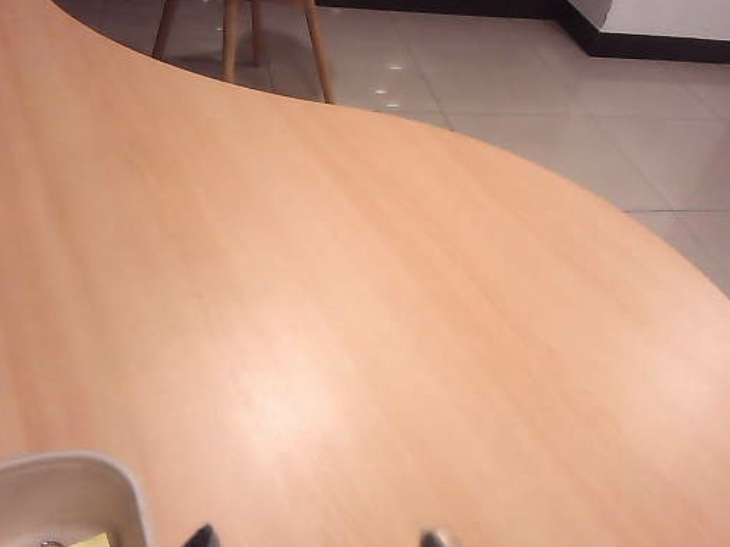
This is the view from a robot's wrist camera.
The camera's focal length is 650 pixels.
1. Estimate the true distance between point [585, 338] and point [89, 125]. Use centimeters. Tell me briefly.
Estimated: 51.6 cm.
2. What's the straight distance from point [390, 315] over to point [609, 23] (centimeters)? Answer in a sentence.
It comes to 288.2 cm.
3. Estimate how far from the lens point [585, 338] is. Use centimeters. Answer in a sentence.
I'd say 53.2 cm.
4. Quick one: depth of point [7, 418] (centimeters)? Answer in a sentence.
It's about 40.7 cm away.
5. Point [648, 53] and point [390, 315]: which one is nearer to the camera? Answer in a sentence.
The nearer one is point [390, 315].
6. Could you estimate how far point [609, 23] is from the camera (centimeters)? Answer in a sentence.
It's 294.0 cm away.
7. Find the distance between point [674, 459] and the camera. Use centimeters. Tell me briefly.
Depth: 45.2 cm.
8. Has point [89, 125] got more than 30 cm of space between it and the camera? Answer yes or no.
yes
